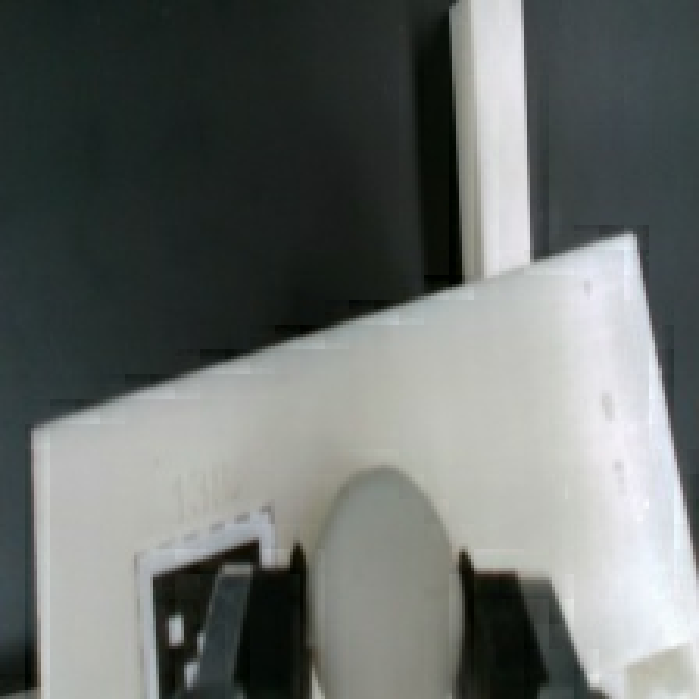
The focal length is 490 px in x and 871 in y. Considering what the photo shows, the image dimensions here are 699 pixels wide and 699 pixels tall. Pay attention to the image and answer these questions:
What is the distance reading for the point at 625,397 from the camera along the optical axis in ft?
0.51

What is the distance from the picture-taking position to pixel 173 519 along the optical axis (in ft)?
0.49

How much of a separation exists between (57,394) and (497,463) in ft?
0.64

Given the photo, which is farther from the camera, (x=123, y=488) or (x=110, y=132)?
(x=110, y=132)

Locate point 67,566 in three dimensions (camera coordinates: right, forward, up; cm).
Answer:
(-8.6, 14.8, -3.7)

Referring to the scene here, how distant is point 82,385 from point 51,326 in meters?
0.02

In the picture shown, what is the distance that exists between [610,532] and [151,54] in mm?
206

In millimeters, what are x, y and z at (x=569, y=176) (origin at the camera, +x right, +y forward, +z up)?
(103, 236, 45)

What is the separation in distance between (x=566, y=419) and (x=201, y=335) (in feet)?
0.51

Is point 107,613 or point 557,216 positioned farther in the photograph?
point 557,216

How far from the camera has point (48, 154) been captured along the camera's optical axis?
0.703ft

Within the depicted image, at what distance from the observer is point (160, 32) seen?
0.21m

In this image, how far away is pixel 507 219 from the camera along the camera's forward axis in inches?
8.12

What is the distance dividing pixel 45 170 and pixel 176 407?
0.378ft

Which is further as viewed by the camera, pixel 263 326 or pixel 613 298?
pixel 263 326

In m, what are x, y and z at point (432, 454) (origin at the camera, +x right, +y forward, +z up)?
(0.024, 0.154, -0.019)

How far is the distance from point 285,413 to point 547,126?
0.15m

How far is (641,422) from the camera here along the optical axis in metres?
0.16

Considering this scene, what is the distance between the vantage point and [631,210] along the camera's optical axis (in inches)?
9.48

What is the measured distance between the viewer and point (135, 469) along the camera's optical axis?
0.493ft

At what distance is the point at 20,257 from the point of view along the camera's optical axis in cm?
21.8
